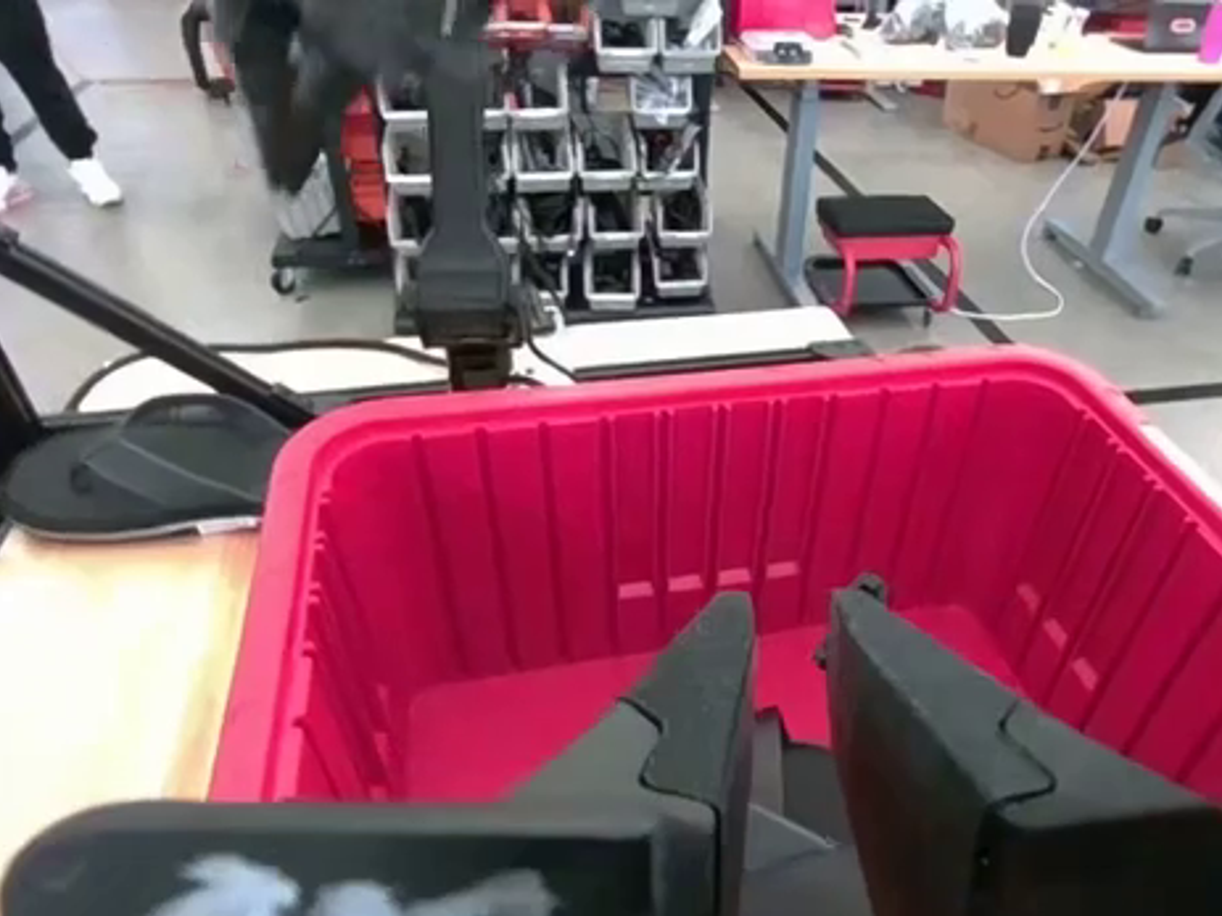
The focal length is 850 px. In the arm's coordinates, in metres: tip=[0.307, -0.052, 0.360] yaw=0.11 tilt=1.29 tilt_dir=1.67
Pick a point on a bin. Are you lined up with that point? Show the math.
Bin: pixel (508, 531)
Spot straight below the gripper: below the image
Offset right in the image: about -0.113 m
Offset up in the image: about 0.294 m
Image right, in the arm's axes = (cos(yaw), sin(yaw)) = (cos(0.11), sin(0.11)) = (0.994, 0.110)
Image up, in the arm's axes = (-sin(yaw), cos(yaw)) = (-0.110, 0.994)
Move = offset right * image right + offset up * image up = -0.113 * (0.994, 0.110) + 0.294 * (-0.110, 0.994) = (-0.145, 0.280) m
Target = tip + move = (0.307, -0.052) + (-0.145, 0.280) = (0.162, 0.228) m
Length of the move = sqrt((-0.145)^2 + 0.280^2) = 0.315 m
Lined up (within 0.02 m)? 0.315 >= 0.02, so no
